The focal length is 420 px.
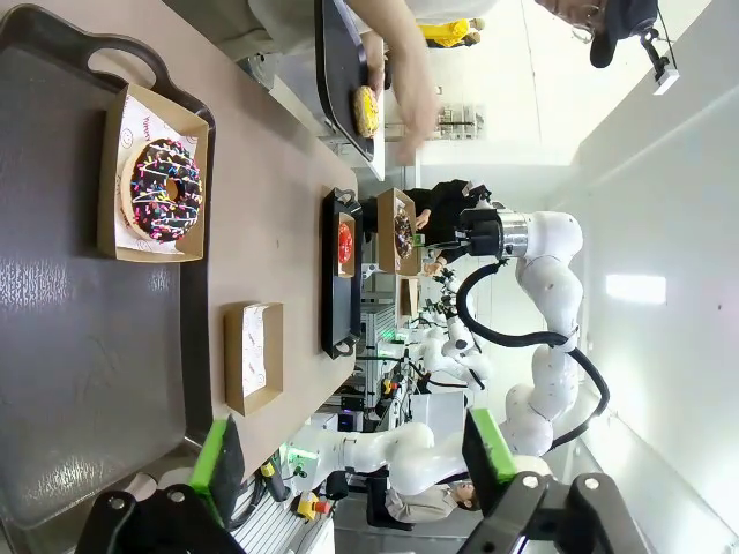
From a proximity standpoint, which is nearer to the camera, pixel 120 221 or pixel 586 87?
pixel 120 221

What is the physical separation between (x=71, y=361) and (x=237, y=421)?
314 mm

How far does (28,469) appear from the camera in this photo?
8.33 inches

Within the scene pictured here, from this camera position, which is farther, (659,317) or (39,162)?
(659,317)

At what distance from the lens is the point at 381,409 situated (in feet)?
9.318

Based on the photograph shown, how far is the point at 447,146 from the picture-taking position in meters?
4.355

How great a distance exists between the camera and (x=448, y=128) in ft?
14.980

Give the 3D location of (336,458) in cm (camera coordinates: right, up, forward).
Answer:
(-7.2, -48.5, 110.4)

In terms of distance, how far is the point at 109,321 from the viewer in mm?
316

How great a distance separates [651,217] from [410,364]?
213.0 centimetres

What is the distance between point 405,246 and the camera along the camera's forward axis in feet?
2.404

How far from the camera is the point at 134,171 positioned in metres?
0.304

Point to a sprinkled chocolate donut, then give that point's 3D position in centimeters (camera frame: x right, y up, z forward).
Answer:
(162, 192), at (-17.1, 8.0, 32.5)

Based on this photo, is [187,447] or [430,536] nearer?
[187,447]

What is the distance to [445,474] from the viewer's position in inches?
39.09

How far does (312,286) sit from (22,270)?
66.0 cm

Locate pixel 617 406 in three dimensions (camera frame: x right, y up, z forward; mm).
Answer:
(2186, -1040, 3032)

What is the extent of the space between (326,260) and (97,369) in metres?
0.653
